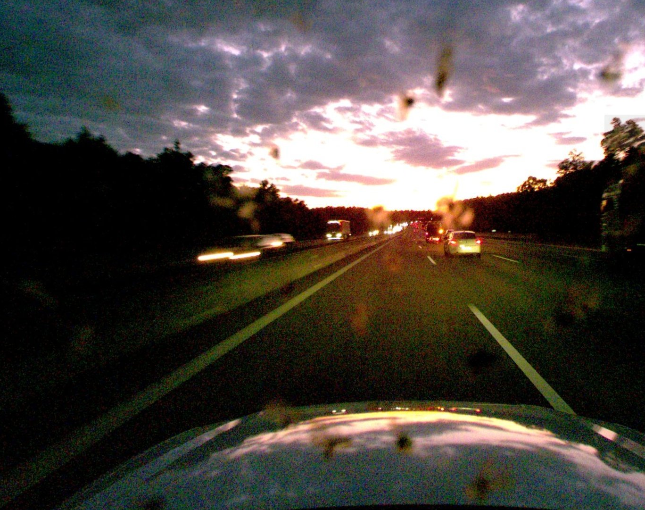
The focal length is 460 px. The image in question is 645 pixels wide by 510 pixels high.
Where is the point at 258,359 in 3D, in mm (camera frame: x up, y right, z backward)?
(-1221, -748, -5755)

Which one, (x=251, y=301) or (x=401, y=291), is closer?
(x=251, y=301)

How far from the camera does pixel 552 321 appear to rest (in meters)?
6.95

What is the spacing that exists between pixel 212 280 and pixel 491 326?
523 centimetres

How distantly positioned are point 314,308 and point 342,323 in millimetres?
1491

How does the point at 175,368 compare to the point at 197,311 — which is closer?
the point at 175,368

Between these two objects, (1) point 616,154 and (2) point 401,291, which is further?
(1) point 616,154

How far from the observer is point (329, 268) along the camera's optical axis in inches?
731

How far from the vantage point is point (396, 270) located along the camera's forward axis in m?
17.0

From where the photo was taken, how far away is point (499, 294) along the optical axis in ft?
32.9

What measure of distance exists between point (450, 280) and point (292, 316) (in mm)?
6350

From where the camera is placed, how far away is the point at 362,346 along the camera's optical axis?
6.11 meters

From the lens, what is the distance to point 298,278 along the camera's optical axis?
49.1 feet

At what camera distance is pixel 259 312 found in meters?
9.04

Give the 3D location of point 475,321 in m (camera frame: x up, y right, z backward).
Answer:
(-1.08, 2.46, -7.22)

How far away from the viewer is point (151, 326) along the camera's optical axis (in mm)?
6938

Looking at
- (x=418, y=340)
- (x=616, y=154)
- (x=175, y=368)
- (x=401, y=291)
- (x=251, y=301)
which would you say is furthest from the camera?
(x=616, y=154)

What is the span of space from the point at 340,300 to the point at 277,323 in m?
2.40

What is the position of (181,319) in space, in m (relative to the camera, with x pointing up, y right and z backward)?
(-0.98, -2.16, -7.67)

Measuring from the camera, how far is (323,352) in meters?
5.88

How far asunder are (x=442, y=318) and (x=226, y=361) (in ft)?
12.2

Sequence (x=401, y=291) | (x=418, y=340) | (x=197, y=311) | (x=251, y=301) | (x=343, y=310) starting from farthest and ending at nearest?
(x=401, y=291), (x=251, y=301), (x=343, y=310), (x=197, y=311), (x=418, y=340)

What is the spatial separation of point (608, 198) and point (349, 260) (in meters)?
12.8
